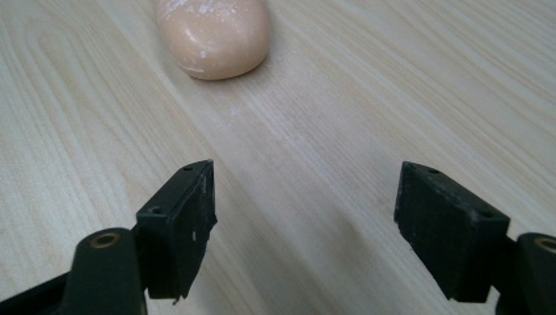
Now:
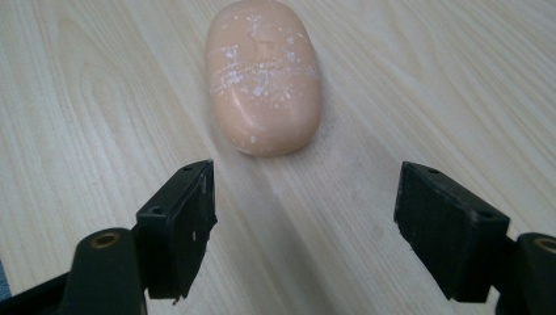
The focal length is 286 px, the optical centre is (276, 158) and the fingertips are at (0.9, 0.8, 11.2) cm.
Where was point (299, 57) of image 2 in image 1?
out of view
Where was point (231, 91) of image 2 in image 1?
[177, 12]
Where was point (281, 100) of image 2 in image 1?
[226, 15]
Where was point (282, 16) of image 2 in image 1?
out of view
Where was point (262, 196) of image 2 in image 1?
[221, 117]
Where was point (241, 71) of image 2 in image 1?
out of view
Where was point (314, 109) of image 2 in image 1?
[260, 23]
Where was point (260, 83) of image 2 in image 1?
[204, 2]
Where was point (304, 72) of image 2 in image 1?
out of view
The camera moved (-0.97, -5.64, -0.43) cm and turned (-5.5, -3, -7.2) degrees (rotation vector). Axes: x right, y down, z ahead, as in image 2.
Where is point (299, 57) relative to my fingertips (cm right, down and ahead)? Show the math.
Match in image 1: out of view, so can't triangulate
Depth by eye ~ 14.3 cm
Right of the camera = (x - centre x) * depth / focal length = (299 - 276) * 14.3 / 286 = 1.2 cm
Down from the camera = (y - centre y) * depth / focal length = (57 - 158) * 14.3 / 286 = -5.1 cm
Offset = (right, down, depth) - fingertips = (1.2, -5.1, 14.3) - (0.9, 0.8, 11.2) = (0.3, -5.9, 3.1) cm
Would closing now pinch that exact spot? no
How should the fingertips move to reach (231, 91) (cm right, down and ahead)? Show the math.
Match in image 1: (177, 12)
Lens distortion: small
With the camera's turn undone = (177, 12) rotated by (5.5, 3, 7.2) degrees = (210, -33)
Shift in y = -33 - 91 = -124 px
Pixels from centre = -33 - 158 = -191 px
Depth = (focal length * move down - pixels from centre * move ahead) / shift = (286 * (-5.64) - (-191) * (-0.43)) / (-124) = (-1613.04 - 82.13) / (-124) = -1695.17 / (-124) = 13.7 cm
Right of the camera = (x - centre x) * depth / focal length = (231 - 276) * 13.7 / 286 = -2.2 cm
Down from the camera = (y - centre y) * depth / focal length = (91 - 158) * 13.7 / 286 = -3.2 cm
Offset = (right, down, depth) - fingertips = (-2.2, -3.2, 13.7) - (0.9, 0.8, 11.2) = (-3.1, -4.0, 2.5) cm
Would closing now pinch that exact spot? no
